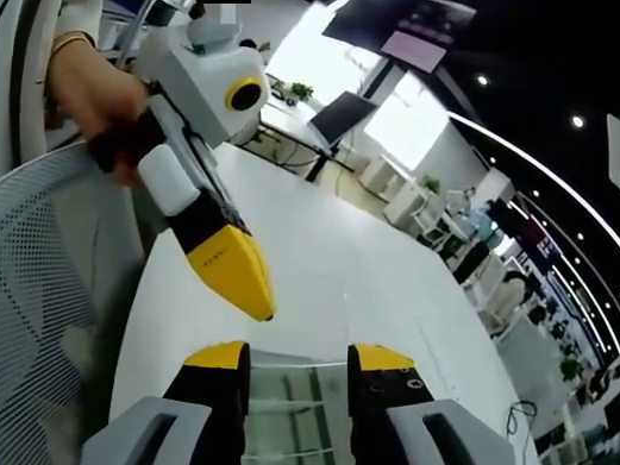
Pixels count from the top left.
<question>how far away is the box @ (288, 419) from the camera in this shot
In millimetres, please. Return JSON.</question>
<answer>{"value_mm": 217}</answer>
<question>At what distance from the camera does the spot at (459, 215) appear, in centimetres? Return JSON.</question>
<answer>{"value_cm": 383.7}</answer>
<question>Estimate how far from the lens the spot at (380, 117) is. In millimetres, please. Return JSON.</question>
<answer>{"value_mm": 4609}</answer>
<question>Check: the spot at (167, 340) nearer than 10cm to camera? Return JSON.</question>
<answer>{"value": false}</answer>
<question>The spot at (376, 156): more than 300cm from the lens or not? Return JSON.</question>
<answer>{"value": true}</answer>
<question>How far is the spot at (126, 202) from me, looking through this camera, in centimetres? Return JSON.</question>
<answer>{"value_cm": 21.3}</answer>
